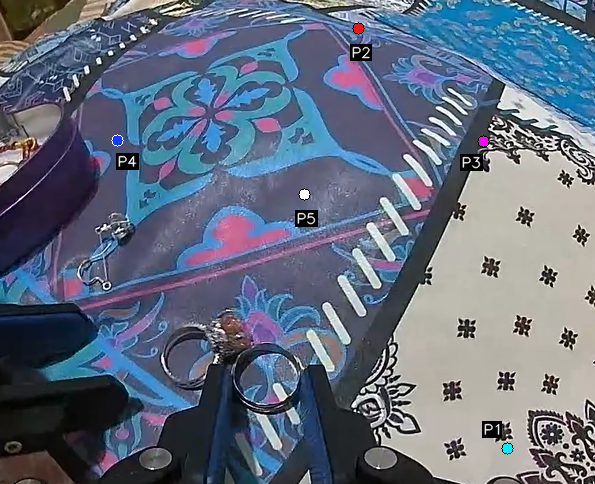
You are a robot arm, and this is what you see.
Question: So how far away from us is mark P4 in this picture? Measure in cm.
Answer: around 18.1 centimeters

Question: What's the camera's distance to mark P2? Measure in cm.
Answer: around 21.5 centimeters

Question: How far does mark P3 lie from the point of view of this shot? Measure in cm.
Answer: around 15.0 centimeters

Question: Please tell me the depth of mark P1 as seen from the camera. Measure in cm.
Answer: around 10.5 centimeters

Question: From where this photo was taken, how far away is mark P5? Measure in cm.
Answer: around 14.5 centimeters

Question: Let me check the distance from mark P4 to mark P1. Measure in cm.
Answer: around 19.9 centimeters

